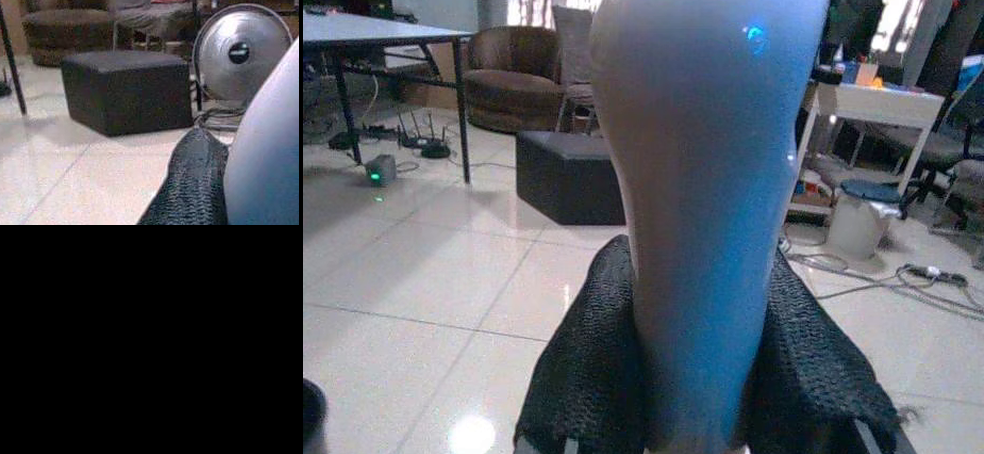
Work out how far the spot at pixel (x=262, y=141) is from the camera's viewpoint. Answer in inches. Number only.
2.6
What's the range from the camera to the spot at pixel (x=255, y=102) (inches)? Number only.
2.9
Could you tell me how far apart the spot at pixel (x=238, y=167) and the spot at pixel (x=271, y=118) really are (inches)? Number only.
0.4
I want to know how far the spot at pixel (x=271, y=118) is from the camera. Answer in inches. Number only.
2.6
Camera-to-spot at pixel (x=297, y=164) range (inches)? Number only.
2.4
In this picture, how far from the camera is the spot at pixel (x=238, y=167) (inches)? Number only.
2.8
Quick check: how far is the spot at pixel (x=255, y=102) from the spot at pixel (x=297, y=164) (inches)? Number only.
0.6
